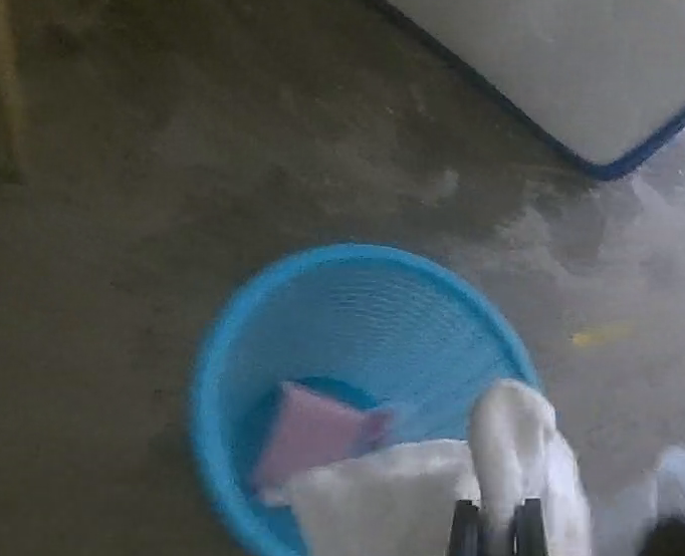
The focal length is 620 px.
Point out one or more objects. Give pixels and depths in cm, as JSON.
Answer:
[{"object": "pink packet", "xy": [315, 434], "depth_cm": 54.3}, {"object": "crumpled white tissue", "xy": [521, 449], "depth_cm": 11.9}, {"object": "blue basket", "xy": [361, 323], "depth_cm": 49.3}]

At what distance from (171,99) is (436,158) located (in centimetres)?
34.9

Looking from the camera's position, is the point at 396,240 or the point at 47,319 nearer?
the point at 47,319

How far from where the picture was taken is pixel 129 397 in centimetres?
56.1

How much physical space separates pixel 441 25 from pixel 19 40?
0.602 meters

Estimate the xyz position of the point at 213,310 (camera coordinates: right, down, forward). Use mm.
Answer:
(-132, 30, 621)

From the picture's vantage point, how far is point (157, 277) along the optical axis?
623 mm

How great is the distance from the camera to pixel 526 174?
2.708 feet

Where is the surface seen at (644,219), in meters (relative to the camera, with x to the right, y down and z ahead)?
(0.449, -0.100, 0.855)

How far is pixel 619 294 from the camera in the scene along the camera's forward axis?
0.771 metres

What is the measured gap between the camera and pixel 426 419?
0.513 m

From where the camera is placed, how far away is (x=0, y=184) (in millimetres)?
624

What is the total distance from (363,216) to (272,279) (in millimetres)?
319

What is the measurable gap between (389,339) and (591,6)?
0.526 m

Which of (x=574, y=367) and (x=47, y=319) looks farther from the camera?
(x=574, y=367)

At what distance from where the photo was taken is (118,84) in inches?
28.46

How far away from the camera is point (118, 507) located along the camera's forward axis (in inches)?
20.10

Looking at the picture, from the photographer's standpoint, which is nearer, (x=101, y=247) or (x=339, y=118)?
(x=101, y=247)
